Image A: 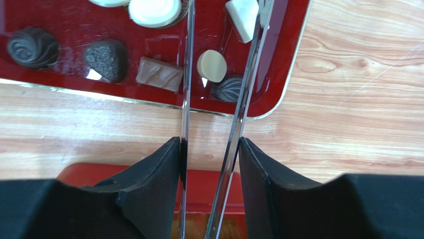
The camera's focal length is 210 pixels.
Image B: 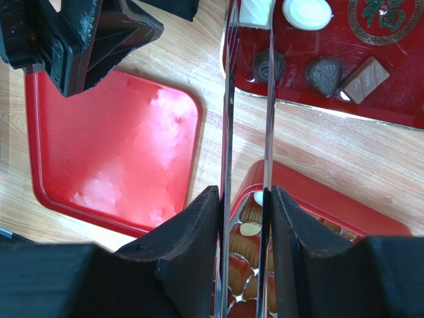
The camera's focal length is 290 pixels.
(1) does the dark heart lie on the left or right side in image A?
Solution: left
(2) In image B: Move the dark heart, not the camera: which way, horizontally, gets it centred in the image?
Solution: left
